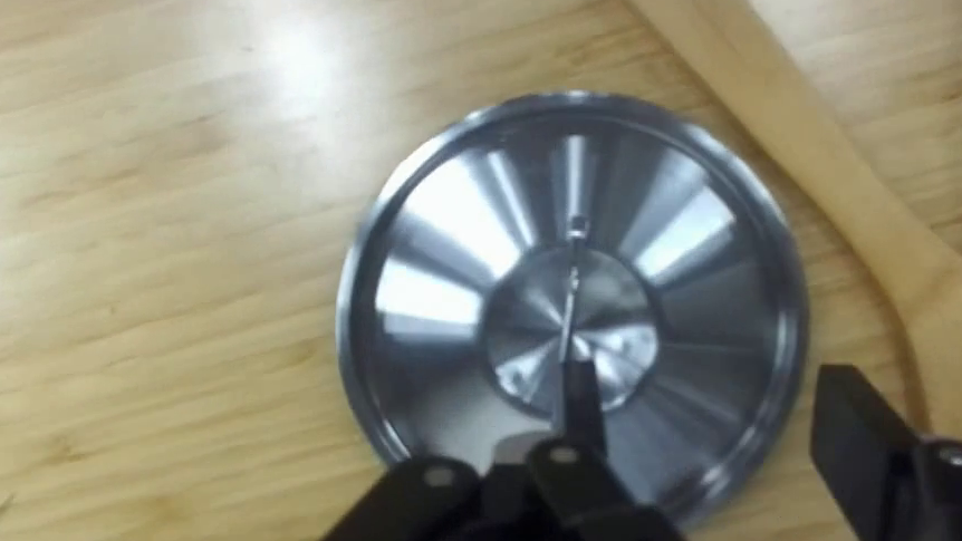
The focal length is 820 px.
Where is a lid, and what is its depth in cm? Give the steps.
Position in the image: (569, 181)
Edge pixels: (353, 247), (804, 340)
Size in the image = √((804 − 353)² + (340 − 247)²) = 460 px
Actual size ≈ 11.8 cm
Distance = focal length × actual size / size in the image = 820 × 11.8 / 460 = 21.0 cm
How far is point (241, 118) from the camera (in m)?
0.209
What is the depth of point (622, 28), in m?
0.205
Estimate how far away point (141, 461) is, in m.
0.222
